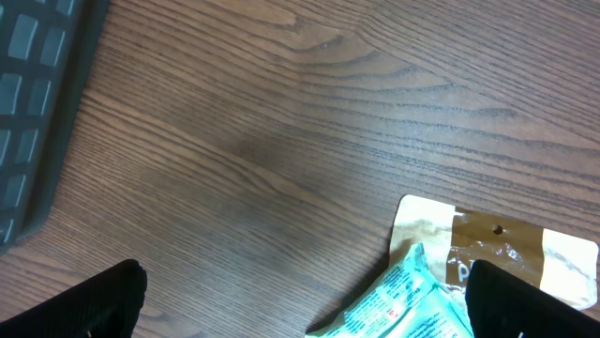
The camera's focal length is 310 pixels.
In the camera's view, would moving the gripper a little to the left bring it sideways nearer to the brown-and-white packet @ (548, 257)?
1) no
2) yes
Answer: 1
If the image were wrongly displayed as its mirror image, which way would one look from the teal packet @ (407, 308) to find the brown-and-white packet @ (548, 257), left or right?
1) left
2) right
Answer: 1
